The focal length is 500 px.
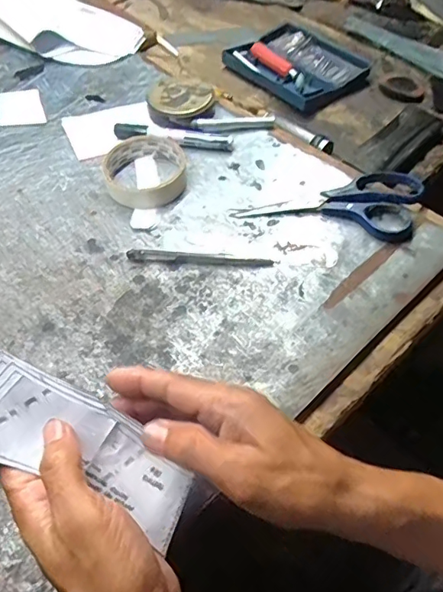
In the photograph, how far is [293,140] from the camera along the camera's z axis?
558mm

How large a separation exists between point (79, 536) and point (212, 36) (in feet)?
2.319

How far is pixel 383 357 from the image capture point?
1.315 ft

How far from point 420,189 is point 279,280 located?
0.168m

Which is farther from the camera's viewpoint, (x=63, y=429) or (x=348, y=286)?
(x=348, y=286)

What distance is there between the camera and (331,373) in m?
0.386

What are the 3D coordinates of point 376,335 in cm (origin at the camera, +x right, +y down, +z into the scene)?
(12.5, 3.2, 40.6)

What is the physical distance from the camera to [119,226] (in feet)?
1.606

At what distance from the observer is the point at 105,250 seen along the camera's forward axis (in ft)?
1.552

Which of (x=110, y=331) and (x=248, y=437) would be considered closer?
(x=248, y=437)

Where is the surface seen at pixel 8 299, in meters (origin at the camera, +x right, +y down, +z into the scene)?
(-0.184, 0.003, 0.439)

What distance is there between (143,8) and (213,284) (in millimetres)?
566

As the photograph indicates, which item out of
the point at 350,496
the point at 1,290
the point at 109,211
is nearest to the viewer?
the point at 350,496

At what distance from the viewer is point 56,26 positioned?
2.243 feet

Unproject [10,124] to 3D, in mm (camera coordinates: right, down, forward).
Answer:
(-242, -197, 582)

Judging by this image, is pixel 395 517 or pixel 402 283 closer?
pixel 395 517

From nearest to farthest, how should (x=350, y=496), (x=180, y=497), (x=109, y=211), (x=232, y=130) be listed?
(x=350, y=496), (x=180, y=497), (x=109, y=211), (x=232, y=130)

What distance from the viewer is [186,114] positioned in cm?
56.0

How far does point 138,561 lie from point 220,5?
0.805 metres

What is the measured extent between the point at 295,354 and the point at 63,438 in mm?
193

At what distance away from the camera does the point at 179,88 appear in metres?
0.581

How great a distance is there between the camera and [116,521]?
0.248m
